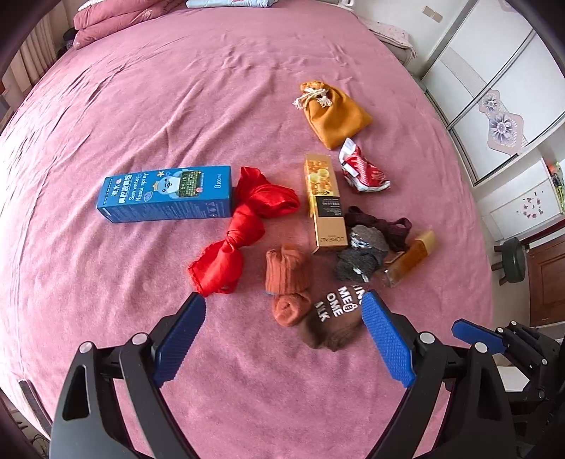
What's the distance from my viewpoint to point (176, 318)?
3.4 in
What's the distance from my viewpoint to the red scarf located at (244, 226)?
8.9 in
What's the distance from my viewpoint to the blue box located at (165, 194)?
8.2 in
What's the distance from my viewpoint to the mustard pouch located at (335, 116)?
12.2 in
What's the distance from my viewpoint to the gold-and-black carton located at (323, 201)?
9.7 in
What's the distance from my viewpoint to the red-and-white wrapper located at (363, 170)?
10.6 in
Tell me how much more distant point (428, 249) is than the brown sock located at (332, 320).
1.4 in
